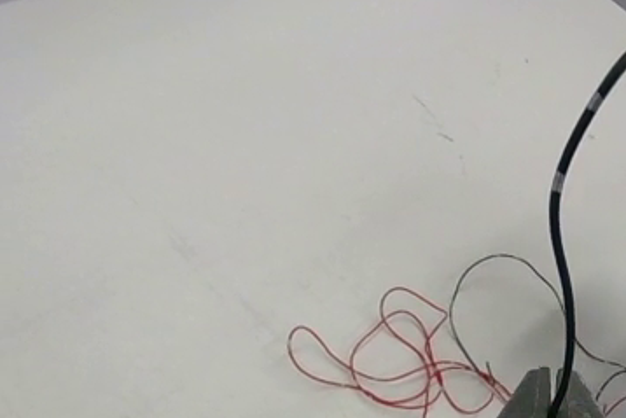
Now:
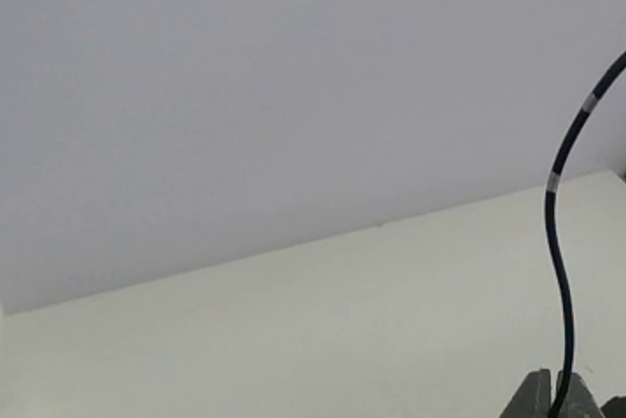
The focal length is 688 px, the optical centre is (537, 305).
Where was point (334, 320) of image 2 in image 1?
[45, 117]
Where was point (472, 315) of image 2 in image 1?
[269, 87]
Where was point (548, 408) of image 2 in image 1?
on the gripper
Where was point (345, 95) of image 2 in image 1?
out of view
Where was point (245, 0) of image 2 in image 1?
out of view
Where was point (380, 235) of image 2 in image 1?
out of view
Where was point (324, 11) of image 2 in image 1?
out of view
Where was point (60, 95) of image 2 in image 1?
out of view
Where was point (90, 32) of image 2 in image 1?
out of view
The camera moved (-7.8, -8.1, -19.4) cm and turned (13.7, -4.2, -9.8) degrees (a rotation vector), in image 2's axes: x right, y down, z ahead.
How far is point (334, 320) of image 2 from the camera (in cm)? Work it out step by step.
Match in image 1: (45, 117)
Lens distortion: small
Corrected for the turn = (45, 117) rotated by (-13.7, 4.2, 9.8) degrees = (159, 221)
Shift in x = 159 − 334 = -175 px
Pixels from centre = 159 − 537 = -378 px
Depth = (focal length × move right − pixels from centre × move ahead) ÷ shift = (688 × (-7.8) − (-378) × (-19.4)) ÷ (-175) = (-5366.4 − 7333.2) ÷ (-175) = -12699.6 ÷ (-175) = 72.6 cm
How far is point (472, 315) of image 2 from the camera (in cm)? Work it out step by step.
Match in image 1: (269, 87)
Lens distortion: small
Corrected for the turn = (269, 87) rotated by (-13.7, 4.2, 9.8) degrees = (362, 226)
Shift in x = 362 − 472 = -110 px
Pixels from centre = 362 − 537 = -175 px
Depth = (focal length × move right − pixels from centre × move ahead) ÷ shift = (688 × (-7.8) − (-175) × (-19.4)) ÷ (-110) = (-5366.4 − 3395) ÷ (-110) = -8761.4 ÷ (-110) = 79.6 cm
